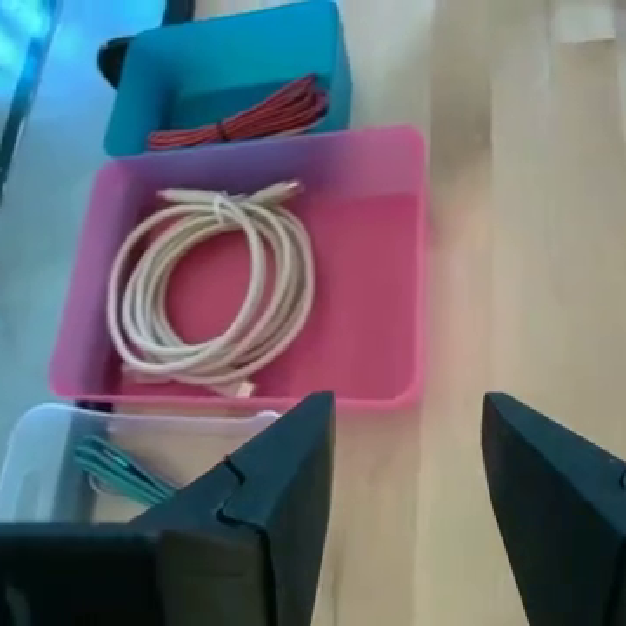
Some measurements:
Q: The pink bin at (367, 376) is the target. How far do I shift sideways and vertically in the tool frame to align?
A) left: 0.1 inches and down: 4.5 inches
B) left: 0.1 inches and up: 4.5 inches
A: A
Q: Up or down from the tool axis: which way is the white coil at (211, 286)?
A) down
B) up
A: A
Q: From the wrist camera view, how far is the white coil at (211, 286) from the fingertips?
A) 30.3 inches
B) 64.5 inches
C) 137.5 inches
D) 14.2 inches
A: D
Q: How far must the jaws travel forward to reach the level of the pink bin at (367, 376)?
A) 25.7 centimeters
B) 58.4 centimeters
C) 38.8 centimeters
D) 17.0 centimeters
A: A
